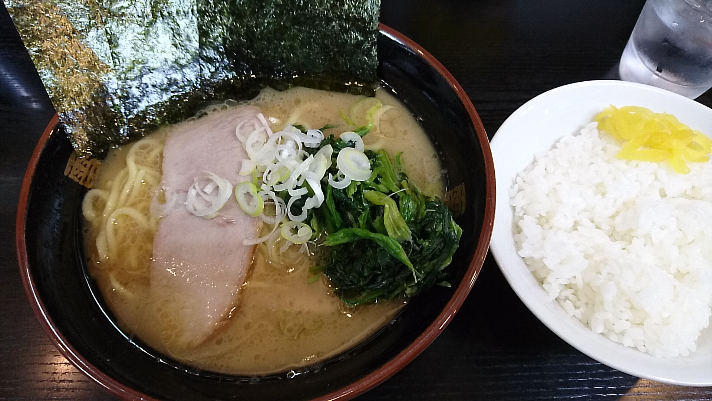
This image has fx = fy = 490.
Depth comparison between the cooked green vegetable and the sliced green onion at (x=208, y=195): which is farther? the sliced green onion
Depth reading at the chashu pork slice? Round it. around 22 centimetres
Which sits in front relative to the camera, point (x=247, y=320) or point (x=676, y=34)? point (x=247, y=320)
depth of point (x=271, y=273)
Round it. around 22 centimetres
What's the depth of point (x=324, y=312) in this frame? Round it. around 21 centimetres
